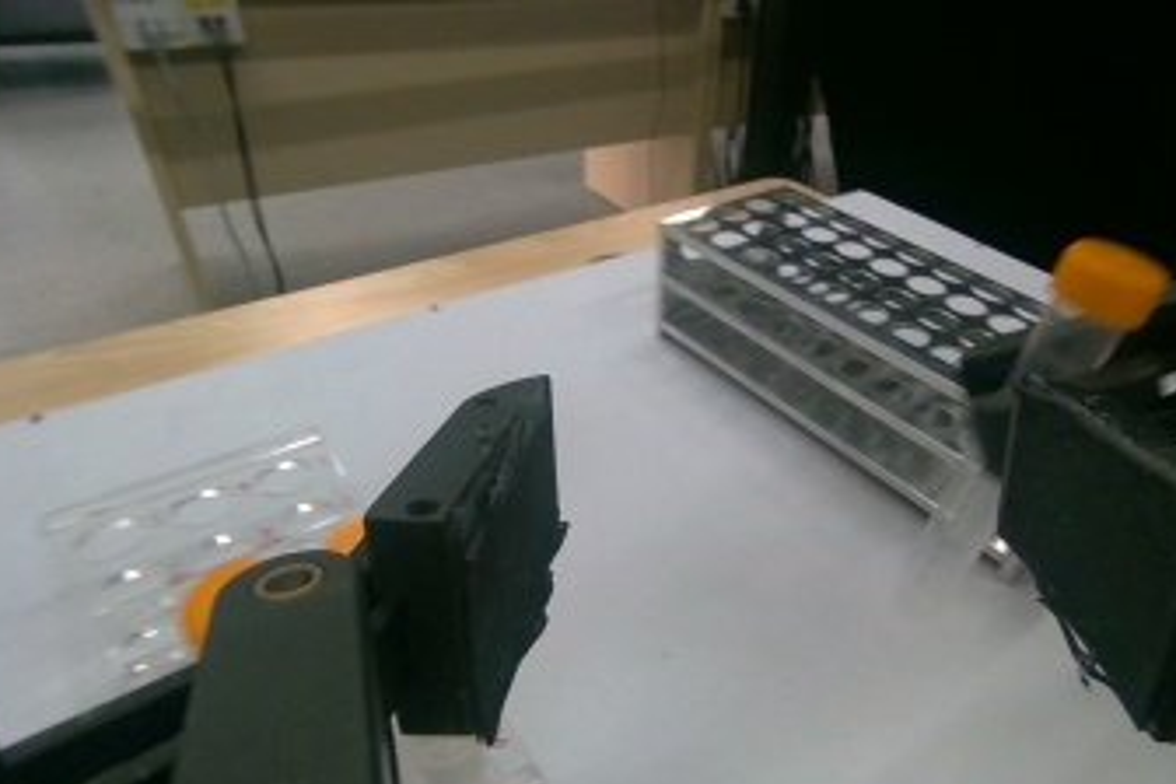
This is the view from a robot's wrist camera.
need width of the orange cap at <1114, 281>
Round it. roughly 2 centimetres
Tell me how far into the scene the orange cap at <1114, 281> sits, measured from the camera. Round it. roughly 15 centimetres
